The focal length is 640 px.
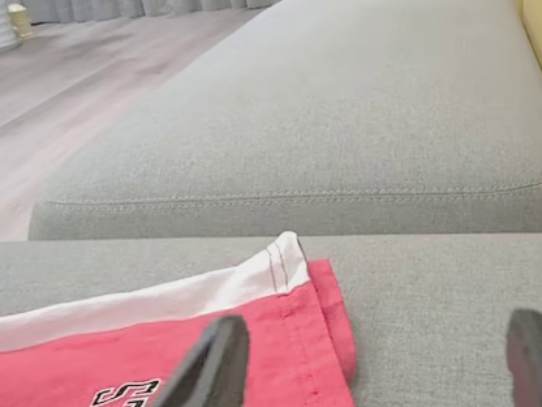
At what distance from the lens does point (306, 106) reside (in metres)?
0.710

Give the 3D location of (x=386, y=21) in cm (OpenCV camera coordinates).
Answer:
(18.7, -29.0, 105.3)

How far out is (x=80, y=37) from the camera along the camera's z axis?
3685 millimetres

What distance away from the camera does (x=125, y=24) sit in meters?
3.929

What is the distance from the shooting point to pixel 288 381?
248 millimetres

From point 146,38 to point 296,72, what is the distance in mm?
2775

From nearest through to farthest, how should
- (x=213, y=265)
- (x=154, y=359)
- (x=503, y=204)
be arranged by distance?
(x=154, y=359) → (x=213, y=265) → (x=503, y=204)

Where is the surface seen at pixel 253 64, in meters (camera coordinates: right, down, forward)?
(-0.020, -0.184, 0.904)

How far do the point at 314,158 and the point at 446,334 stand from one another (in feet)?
1.122

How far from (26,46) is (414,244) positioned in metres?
3.599

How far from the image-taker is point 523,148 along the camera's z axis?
0.587 m

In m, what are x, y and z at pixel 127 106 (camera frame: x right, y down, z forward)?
(-0.473, -0.318, 2.304)

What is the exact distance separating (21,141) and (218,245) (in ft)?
5.887

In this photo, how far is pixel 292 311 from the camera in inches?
11.44

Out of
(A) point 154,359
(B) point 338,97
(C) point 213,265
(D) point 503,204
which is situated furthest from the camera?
(B) point 338,97

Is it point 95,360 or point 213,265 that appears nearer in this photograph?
point 95,360

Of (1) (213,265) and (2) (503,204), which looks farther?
(2) (503,204)

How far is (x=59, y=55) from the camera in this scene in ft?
10.890

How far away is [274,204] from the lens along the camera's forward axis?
595 mm

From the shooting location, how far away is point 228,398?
9.2 centimetres

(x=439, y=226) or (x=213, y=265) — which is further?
(x=439, y=226)

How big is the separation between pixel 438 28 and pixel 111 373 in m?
0.837

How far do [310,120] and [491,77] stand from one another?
0.785 ft
